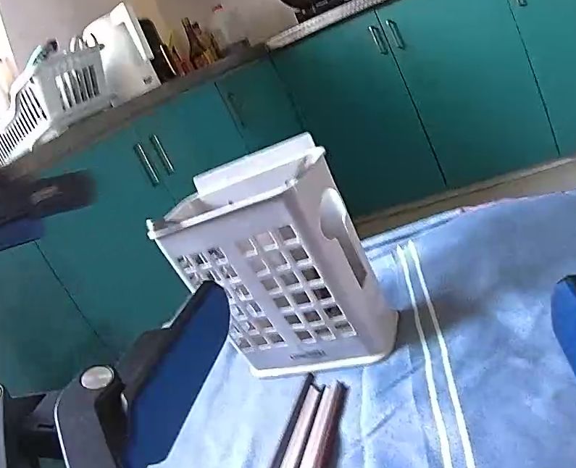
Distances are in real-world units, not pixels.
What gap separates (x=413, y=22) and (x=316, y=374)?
1262mm

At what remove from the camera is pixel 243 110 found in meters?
1.332

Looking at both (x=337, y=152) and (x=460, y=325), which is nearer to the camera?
(x=460, y=325)

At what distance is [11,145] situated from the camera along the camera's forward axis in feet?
3.234

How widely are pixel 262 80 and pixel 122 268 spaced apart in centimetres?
87.1

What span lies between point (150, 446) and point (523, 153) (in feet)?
5.092

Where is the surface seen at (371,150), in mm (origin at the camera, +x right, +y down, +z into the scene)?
(297, -300, 1566)

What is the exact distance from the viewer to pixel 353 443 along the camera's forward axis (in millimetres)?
277

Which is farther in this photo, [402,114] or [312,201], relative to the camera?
[402,114]

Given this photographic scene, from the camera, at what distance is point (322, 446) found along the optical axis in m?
0.286

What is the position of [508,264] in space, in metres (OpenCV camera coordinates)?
(0.176, 0.029, 0.331)

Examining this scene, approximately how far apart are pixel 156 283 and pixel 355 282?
70.9 cm

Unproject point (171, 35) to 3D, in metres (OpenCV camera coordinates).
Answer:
(-0.523, -0.793, 1.700)

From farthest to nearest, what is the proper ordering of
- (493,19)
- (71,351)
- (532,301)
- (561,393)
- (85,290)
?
(493,19) > (85,290) > (71,351) > (532,301) > (561,393)

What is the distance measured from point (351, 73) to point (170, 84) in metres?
0.663

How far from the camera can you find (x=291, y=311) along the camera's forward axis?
1.087 ft

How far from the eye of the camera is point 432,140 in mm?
1460

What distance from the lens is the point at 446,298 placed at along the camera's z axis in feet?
1.131

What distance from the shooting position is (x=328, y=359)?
35.2 cm

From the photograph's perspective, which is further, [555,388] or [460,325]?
[460,325]

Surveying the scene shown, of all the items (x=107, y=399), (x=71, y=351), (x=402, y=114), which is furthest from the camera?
(x=402, y=114)

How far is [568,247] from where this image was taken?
0.307 metres

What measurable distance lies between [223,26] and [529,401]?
1.766m
